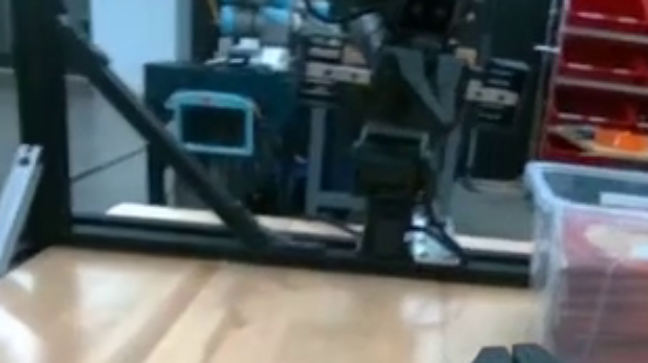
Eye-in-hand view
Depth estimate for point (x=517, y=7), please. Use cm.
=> Its depth is about 455.7 cm.
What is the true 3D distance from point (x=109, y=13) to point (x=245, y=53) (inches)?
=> I get 110.0 in.
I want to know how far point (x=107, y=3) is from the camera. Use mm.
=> 5232 mm.
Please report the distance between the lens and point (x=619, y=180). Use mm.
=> Approximately 637 mm.
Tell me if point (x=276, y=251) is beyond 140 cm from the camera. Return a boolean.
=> False
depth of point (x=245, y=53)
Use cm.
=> 280.2 cm.
